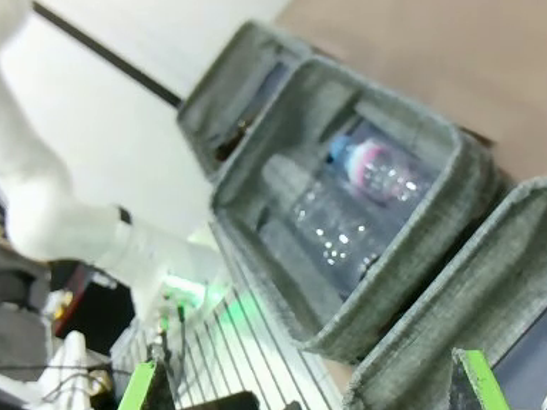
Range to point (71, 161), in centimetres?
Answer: ~149.6 cm
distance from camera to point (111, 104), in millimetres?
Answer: ~1412 mm
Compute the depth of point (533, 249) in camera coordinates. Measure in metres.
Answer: ~0.340 m
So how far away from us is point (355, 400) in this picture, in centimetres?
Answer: ~35.1 cm
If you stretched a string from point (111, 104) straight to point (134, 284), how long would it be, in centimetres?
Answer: ~65.6 cm
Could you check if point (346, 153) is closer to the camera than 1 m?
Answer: yep
